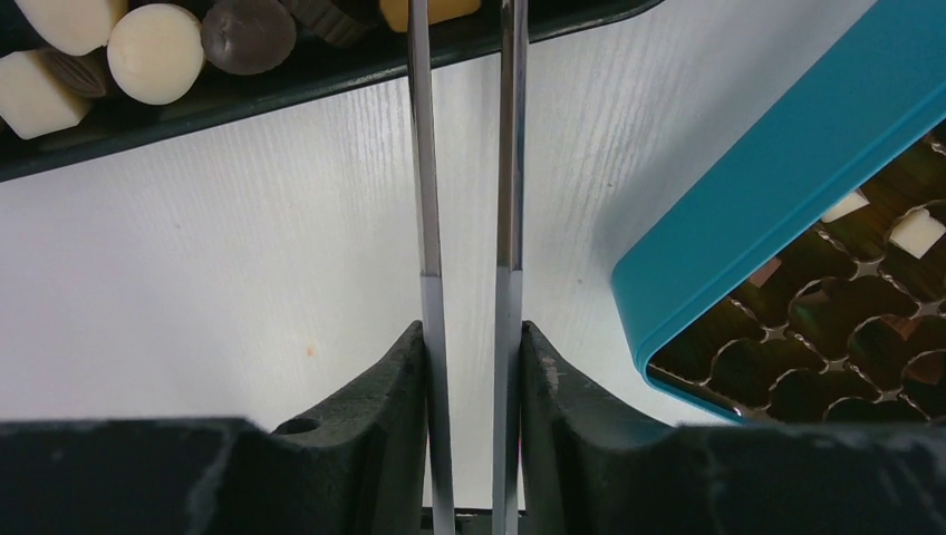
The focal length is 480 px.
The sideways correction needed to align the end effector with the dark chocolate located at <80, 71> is 0.14 m to the left.
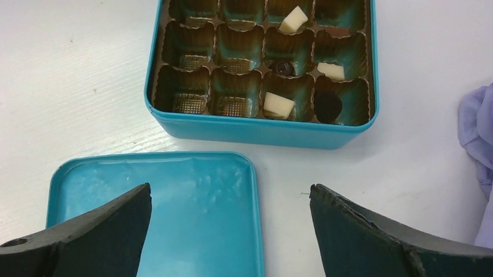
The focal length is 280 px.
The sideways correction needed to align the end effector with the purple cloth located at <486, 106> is 0.22 m to the right.
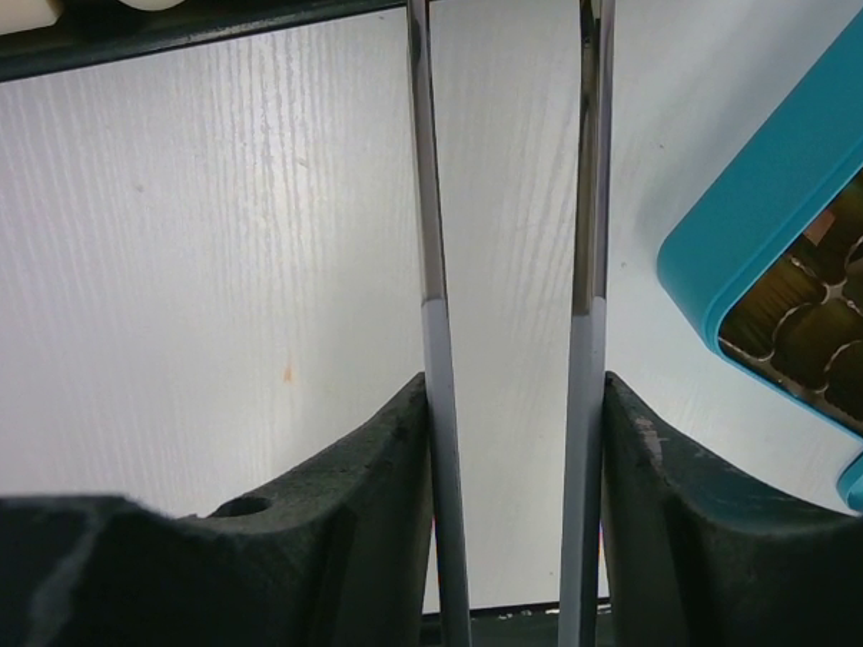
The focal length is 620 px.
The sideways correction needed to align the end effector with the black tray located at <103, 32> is 0.13 m to the left.
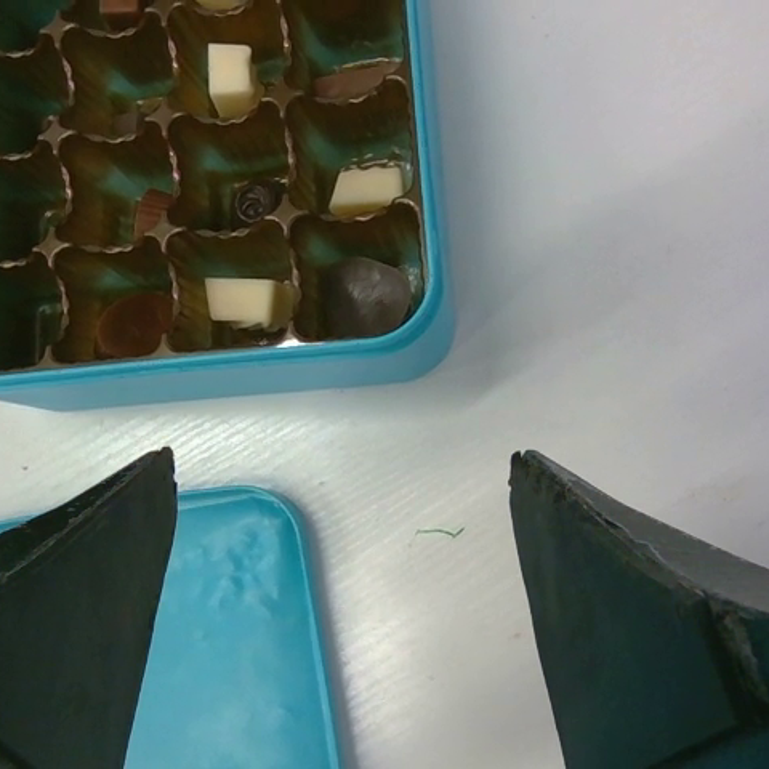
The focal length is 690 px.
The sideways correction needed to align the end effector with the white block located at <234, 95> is 0.04 m to the left.
